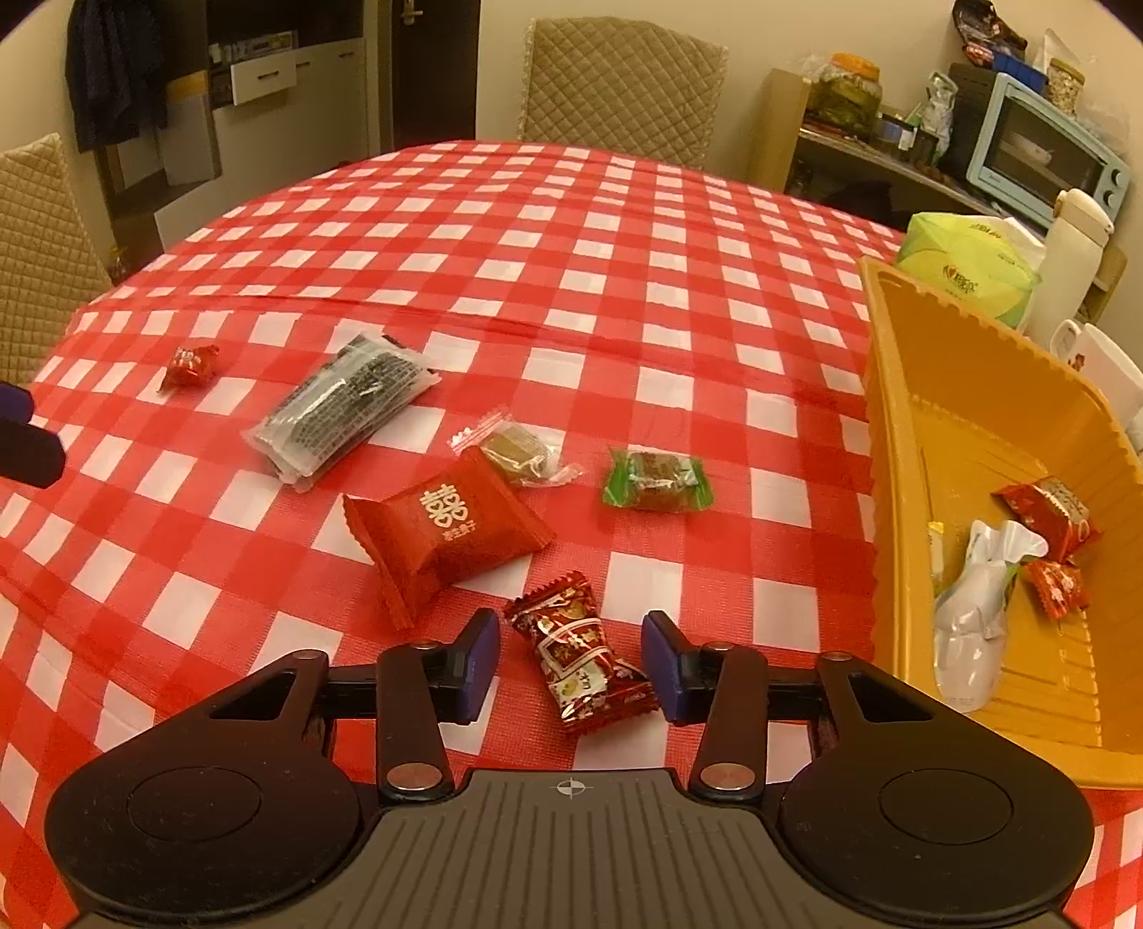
<question>What's the overall length of the green-wrapped sweet (centimetres)?</question>
<answer>4.1 centimeters</answer>
<question>Now determine: the green-wrapped sweet or the dark red patterned candy located at <576, 655>, which is farther from the camera?</question>
<answer>the green-wrapped sweet</answer>
<question>Compute the depth of the red pillow pack located at <441, 527> in camera coordinates. I need it in centimetres.</question>
<answer>16.6 centimeters</answer>
<question>Could you figure out which of the small red candy located at <188, 366> and the red checked tablecloth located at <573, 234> is farther away?</question>
<answer>the red checked tablecloth</answer>
<question>Between the orange basket and the green tissue pack located at <965, 274>, which is nearer the lens?</question>
<answer>the orange basket</answer>
<question>What's the actual width across the green-wrapped sweet (centimetres)?</question>
<answer>2.5 centimeters</answer>
